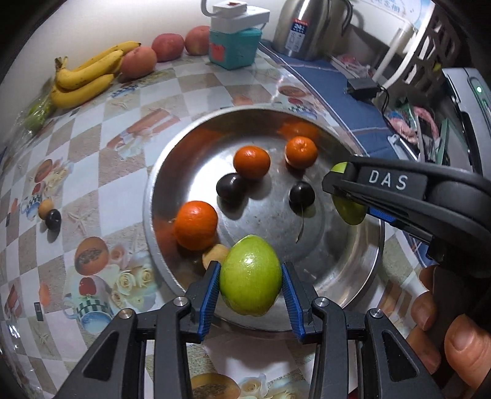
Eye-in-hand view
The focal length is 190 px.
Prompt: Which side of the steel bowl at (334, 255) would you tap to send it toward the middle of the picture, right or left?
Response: right

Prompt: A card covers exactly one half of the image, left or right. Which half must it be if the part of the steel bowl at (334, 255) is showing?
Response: left

